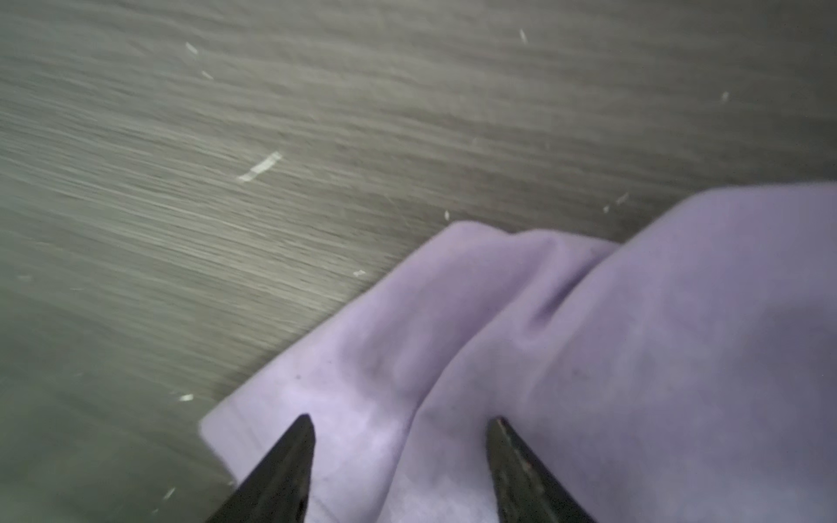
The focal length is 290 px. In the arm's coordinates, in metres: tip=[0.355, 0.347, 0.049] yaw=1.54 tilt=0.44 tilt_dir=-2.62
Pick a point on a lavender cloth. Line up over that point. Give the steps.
Lavender cloth: at (489, 340)
Going straight down, the gripper lands at: (410, 399)
Offset right in the image ≈ 0.028 m
Offset up in the image ≈ 0.027 m
Image right, in the arm's axes = (cos(yaw), sin(yaw)) = (cos(1.54), sin(1.54)) = (0.031, 1.000)
Image up, in the arm's axes = (-sin(yaw), cos(yaw)) = (-1.000, 0.031)
Move = offset right * image right + offset up * image up = 0.028 * (0.031, 1.000) + 0.027 * (-1.000, 0.031) = (-0.026, 0.029) m
Target = tip + move = (0.355, 0.347) + (-0.026, 0.029) = (0.329, 0.376) m
Length of the move = sqrt((-0.026)^2 + 0.029^2) = 0.039 m
Lined up before moving (within 0.02 m)? 0.039 >= 0.02, so no
